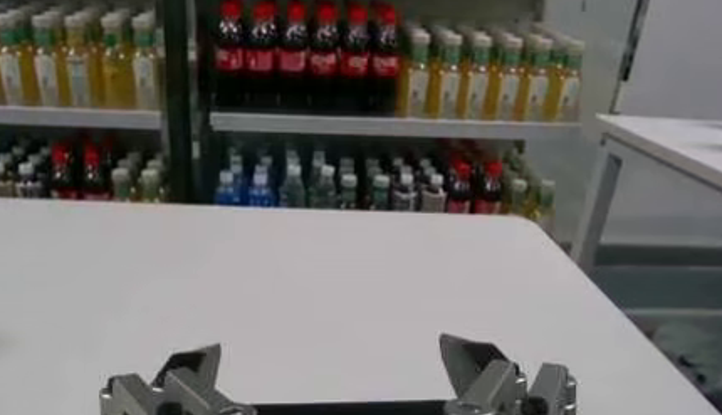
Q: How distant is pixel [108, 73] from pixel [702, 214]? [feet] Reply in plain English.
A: About 7.2 ft apart.
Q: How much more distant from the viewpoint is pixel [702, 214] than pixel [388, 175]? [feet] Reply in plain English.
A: Estimated 2.7 ft.
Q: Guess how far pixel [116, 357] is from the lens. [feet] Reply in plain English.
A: Approximately 1.2 ft.
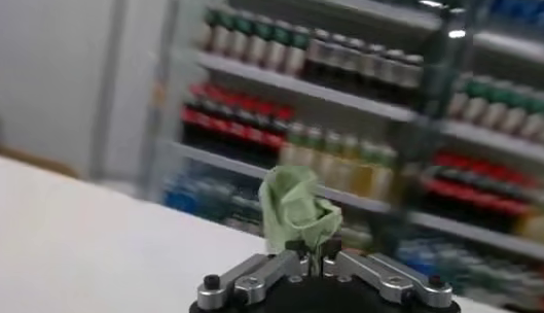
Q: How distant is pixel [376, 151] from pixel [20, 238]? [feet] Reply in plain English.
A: About 3.7 ft apart.
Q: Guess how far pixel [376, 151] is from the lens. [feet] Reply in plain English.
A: Approximately 4.3 ft.
